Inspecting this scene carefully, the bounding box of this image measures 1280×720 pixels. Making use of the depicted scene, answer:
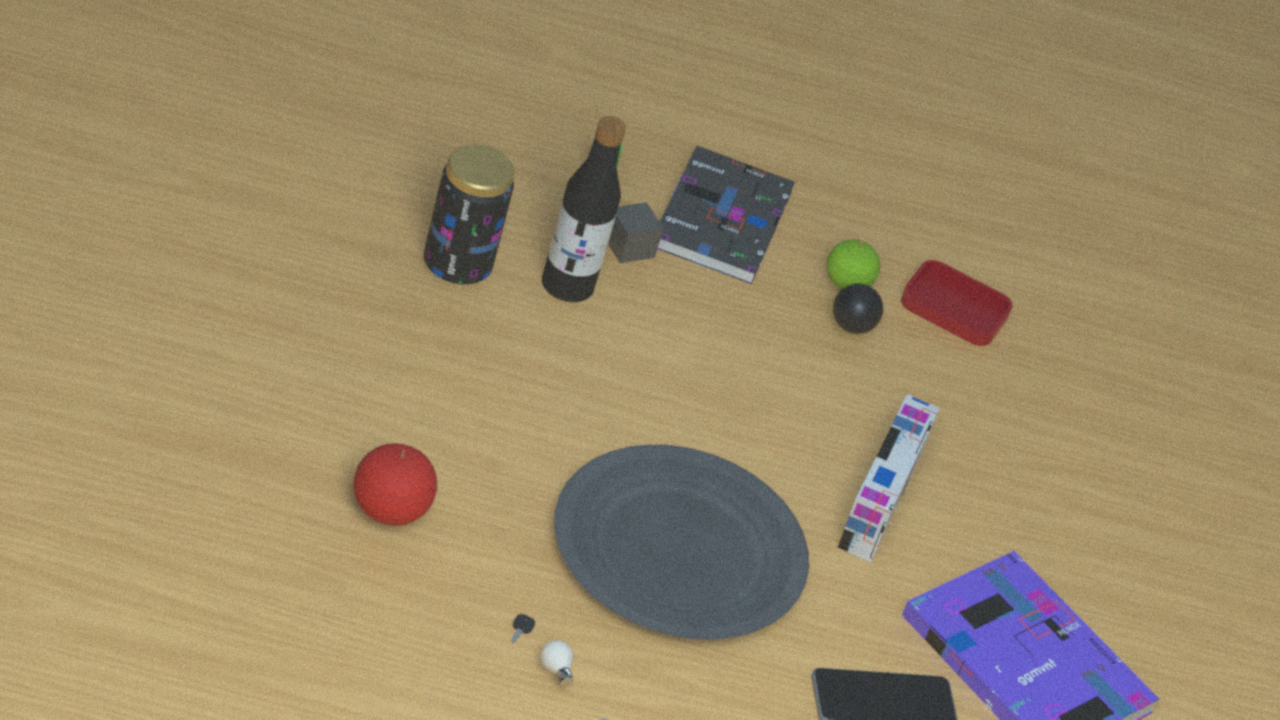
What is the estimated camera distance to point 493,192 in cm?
348.2

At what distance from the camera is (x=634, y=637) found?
3.26 m

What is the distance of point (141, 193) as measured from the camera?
11.700 ft

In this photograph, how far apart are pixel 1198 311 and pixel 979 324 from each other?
11.29 inches

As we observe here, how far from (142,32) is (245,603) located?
863 mm

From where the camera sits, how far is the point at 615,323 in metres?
3.58

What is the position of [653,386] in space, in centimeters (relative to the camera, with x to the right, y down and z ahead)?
(1.4, 2.8, 352.5)

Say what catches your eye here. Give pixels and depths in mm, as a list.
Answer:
- key (522,626): 3233 mm
- book (1025,647): 3336 mm

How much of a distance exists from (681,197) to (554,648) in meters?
0.73

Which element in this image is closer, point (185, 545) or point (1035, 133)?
point (185, 545)

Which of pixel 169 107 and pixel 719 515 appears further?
pixel 169 107

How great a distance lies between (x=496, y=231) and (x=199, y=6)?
0.53 metres

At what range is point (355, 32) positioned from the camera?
384.5cm

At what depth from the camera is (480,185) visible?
11.402 feet

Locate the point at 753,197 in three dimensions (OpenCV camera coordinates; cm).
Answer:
(13.0, -18.6, 376.3)

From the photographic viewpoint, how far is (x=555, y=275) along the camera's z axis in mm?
3574

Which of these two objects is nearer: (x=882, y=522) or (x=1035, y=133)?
(x=882, y=522)

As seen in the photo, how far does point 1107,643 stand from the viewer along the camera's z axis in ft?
11.15
